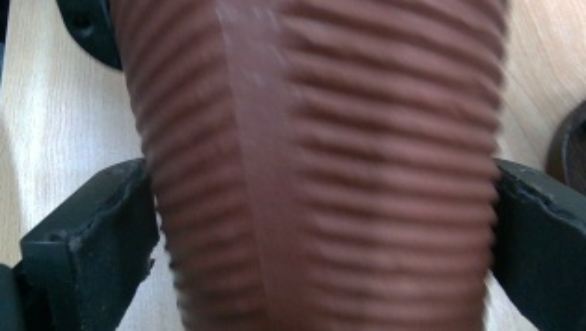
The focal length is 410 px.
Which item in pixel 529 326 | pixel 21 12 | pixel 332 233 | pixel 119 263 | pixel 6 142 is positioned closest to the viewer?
pixel 332 233

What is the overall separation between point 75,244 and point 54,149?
150 millimetres

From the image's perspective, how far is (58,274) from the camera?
61 millimetres

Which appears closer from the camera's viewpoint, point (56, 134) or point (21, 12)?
point (56, 134)

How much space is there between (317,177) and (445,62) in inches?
0.96

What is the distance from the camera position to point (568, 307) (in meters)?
0.069

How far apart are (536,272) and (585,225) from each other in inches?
0.53

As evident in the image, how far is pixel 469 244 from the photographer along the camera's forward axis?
0.065 meters

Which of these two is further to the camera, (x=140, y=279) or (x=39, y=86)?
(x=39, y=86)

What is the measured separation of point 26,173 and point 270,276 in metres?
0.175

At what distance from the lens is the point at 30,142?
189 mm

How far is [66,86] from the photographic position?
0.201 m

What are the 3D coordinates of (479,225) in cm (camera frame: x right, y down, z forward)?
(3.0, 1.0, 6.7)

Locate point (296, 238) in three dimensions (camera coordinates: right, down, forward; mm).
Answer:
(0, 10, 55)

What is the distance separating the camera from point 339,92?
52 mm

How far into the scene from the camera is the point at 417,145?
5.7 centimetres

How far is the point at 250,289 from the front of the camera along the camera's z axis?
59 mm

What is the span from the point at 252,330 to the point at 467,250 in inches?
1.41

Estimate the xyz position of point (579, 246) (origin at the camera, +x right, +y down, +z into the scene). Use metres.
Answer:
(0.046, 0.013, 0.066)

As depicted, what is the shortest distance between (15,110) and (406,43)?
211mm

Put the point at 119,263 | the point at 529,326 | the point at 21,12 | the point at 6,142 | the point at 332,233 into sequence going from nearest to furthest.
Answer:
1. the point at 332,233
2. the point at 119,263
3. the point at 529,326
4. the point at 6,142
5. the point at 21,12

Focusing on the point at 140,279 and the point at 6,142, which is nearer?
the point at 140,279

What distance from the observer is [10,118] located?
195 mm
